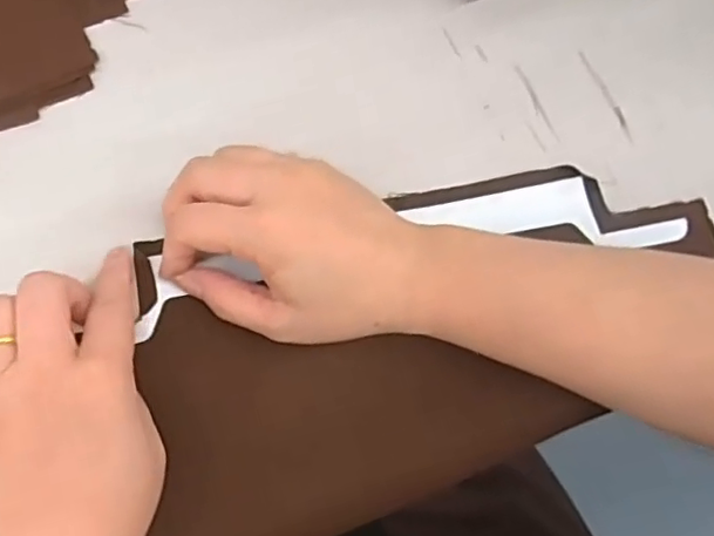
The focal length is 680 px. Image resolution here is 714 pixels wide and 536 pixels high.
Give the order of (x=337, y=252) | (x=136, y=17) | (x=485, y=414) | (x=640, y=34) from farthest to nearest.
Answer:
(x=640, y=34) → (x=136, y=17) → (x=485, y=414) → (x=337, y=252)

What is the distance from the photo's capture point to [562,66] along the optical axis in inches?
15.53

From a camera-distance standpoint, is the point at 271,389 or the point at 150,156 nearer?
the point at 271,389

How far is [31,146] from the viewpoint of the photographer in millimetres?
332

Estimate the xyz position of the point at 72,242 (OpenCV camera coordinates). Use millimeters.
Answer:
(-147, -13, 332)

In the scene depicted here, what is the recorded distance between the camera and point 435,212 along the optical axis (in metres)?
0.42

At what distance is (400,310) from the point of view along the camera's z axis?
0.969 feet

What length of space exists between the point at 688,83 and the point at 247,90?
243 millimetres

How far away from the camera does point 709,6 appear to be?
16.15 inches

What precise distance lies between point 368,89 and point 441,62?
1.80 inches

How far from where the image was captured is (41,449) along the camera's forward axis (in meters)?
0.24

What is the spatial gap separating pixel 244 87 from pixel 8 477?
22.5cm

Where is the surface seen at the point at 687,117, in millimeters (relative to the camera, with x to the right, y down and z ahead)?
(175, -83, 393)

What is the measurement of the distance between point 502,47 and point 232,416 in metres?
0.25

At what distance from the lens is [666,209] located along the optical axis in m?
0.38

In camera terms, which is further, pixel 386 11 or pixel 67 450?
pixel 386 11

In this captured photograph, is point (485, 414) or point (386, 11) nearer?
point (485, 414)

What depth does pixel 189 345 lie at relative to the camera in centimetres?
31.3

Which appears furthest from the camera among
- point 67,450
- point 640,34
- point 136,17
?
point 640,34

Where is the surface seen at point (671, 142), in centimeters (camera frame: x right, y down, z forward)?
(16.4, -6.9, 38.7)

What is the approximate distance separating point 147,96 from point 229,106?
45mm

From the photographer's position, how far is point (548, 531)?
477 mm

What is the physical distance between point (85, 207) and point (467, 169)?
8.05 inches
